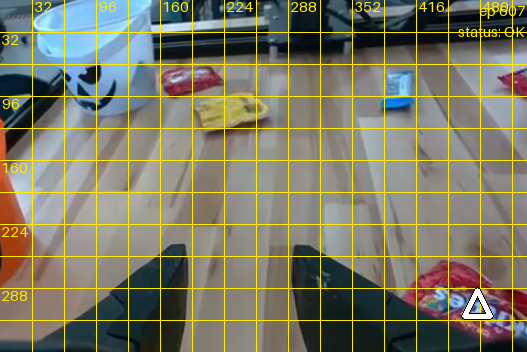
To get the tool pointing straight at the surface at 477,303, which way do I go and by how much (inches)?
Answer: 6.0 to the right; 3.3 down
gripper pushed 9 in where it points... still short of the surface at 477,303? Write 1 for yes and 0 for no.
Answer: 0
